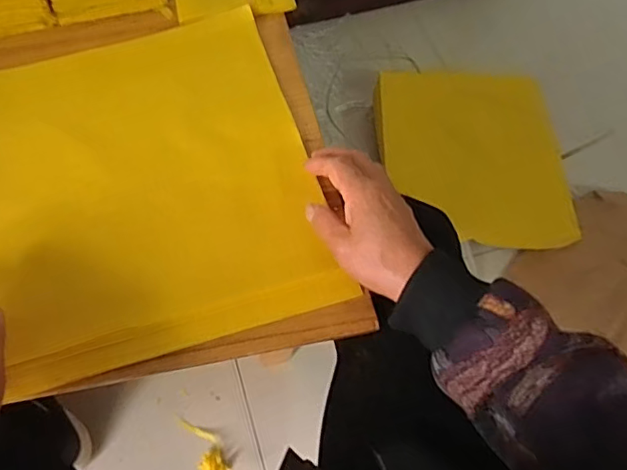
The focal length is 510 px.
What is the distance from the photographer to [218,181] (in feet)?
1.474

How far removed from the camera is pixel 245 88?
473 millimetres

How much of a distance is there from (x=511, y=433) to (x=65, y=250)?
1.153 ft

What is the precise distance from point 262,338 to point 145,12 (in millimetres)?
368

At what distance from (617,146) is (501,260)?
2.645 ft

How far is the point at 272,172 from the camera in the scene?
456 mm

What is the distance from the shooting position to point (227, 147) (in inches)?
18.01

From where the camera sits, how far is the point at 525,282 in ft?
3.078

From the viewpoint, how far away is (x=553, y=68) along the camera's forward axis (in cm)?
148.0

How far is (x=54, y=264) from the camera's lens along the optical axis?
0.406 meters

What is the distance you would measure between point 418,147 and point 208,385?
23.12 inches

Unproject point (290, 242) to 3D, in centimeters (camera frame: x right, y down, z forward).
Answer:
(-2.3, 0.4, 44.5)

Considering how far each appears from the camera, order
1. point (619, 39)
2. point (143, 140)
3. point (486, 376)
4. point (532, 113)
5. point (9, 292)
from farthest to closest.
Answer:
point (619, 39)
point (532, 113)
point (143, 140)
point (9, 292)
point (486, 376)

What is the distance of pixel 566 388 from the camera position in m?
0.340

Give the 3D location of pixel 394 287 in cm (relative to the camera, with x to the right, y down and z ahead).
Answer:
(5.3, 3.4, 37.9)

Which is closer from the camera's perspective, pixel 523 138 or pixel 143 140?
pixel 143 140

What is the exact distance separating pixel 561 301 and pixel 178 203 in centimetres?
72.7

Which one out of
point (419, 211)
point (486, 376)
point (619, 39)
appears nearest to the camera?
point (486, 376)

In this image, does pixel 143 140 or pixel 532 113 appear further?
pixel 532 113

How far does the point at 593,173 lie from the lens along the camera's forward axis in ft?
5.300

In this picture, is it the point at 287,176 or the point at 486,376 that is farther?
the point at 287,176

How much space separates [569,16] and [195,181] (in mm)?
1268

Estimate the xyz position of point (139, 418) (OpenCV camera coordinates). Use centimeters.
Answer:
(-27.6, 28.4, 80.2)
